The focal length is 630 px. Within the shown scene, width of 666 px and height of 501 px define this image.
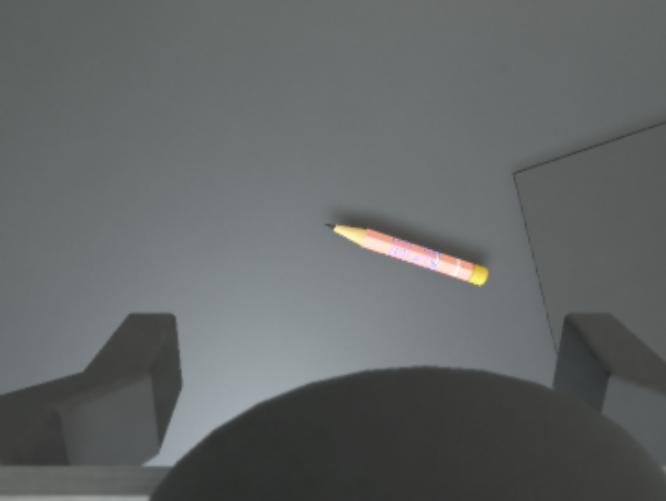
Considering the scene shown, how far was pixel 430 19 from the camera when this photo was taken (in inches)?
11.06

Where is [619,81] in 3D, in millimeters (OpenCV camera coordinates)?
(131, -77, 294)

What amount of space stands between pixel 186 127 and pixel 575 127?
0.601 ft

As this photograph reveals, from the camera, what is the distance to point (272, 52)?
28.4 centimetres

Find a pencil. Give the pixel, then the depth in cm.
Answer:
(413,254), 31.2 cm

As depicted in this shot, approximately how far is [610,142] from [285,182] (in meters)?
0.15

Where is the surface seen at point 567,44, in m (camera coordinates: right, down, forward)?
(0.105, -0.092, 0.287)

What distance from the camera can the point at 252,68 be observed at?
28.6 centimetres

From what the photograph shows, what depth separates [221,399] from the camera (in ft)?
1.15

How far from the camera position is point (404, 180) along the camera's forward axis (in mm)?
307

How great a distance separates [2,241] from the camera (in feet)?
1.02

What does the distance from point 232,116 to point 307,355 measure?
0.13 meters

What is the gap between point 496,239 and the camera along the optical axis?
32.0 cm

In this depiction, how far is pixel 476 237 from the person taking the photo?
319 mm
